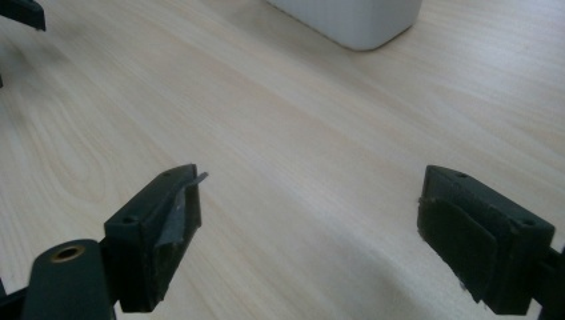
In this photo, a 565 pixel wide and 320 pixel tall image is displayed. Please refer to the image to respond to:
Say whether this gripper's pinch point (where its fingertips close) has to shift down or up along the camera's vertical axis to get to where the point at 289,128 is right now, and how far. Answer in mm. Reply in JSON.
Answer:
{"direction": "up", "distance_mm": 26}

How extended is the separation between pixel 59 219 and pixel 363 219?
0.179 m

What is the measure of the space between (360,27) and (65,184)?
22.3 centimetres

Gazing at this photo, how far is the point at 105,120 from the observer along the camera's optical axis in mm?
215

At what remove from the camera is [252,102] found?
20.1 cm

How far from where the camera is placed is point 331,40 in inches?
8.74

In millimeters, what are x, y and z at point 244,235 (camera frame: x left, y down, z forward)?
(20, 40, 152)

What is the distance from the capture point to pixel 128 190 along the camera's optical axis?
0.179 metres

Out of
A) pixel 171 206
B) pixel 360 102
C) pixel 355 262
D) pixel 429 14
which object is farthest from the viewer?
pixel 429 14

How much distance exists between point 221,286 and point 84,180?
12.0 centimetres

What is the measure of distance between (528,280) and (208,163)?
15.5 cm

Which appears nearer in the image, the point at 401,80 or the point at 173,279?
the point at 173,279

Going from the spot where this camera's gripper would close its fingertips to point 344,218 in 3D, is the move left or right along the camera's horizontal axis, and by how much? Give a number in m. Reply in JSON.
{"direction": "right", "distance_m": 0.023}

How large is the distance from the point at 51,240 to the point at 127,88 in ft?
0.399

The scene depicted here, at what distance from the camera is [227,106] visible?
20.3 centimetres

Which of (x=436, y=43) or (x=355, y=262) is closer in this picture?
(x=355, y=262)

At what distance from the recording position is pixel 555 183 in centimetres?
14.1

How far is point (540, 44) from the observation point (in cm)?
18.7

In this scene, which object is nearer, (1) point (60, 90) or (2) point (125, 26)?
(1) point (60, 90)

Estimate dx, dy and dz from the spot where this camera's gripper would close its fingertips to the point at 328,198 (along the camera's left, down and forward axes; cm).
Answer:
(-1.6, 1.4, 4.3)

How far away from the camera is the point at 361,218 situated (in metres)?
0.147

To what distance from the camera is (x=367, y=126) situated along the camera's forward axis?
0.176 metres

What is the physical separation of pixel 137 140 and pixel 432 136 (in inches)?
7.41

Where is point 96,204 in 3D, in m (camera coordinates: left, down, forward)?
(0.114, 0.028, 0.177)

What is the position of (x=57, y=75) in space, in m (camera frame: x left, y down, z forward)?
(0.199, -0.075, 0.255)

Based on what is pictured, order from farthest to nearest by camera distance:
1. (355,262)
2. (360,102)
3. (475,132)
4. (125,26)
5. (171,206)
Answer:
(125,26)
(360,102)
(475,132)
(355,262)
(171,206)

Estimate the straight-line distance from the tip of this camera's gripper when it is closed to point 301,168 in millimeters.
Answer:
55
